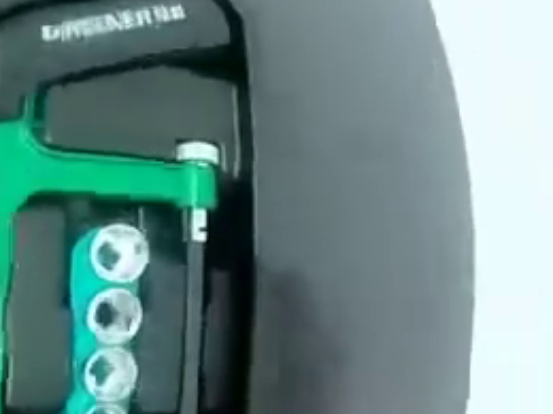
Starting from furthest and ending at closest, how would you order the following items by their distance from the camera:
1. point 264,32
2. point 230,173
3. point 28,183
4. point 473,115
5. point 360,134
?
1. point 473,115
2. point 360,134
3. point 264,32
4. point 230,173
5. point 28,183

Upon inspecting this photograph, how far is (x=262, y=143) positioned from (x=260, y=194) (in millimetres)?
20

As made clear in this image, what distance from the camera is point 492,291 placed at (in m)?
0.335

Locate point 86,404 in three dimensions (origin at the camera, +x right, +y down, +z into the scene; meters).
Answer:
(-0.049, 0.054, 0.104)

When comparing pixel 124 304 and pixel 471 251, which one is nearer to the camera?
pixel 124 304

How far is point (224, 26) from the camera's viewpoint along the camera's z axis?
16.5 centimetres

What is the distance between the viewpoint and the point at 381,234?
0.750 feet

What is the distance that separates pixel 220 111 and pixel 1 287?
0.308 feet

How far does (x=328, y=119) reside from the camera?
0.210m

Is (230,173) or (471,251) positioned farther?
(471,251)

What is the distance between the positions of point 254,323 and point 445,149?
23.1 centimetres

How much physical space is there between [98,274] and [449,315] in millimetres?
239

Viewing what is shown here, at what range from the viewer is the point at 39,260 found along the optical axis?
0.350ft

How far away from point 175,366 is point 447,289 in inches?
8.40

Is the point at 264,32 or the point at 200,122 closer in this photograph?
the point at 200,122

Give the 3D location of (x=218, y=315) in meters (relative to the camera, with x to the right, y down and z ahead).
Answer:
(-0.018, 0.034, 0.138)

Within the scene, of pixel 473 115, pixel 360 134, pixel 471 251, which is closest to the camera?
pixel 360 134

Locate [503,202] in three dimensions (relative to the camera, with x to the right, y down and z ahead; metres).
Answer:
(0.193, -0.009, 0.344)

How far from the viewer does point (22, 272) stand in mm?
103

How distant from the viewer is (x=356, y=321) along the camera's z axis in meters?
0.198

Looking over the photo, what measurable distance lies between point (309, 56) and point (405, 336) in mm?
152

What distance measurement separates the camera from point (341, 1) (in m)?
0.259

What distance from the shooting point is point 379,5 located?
0.985 ft
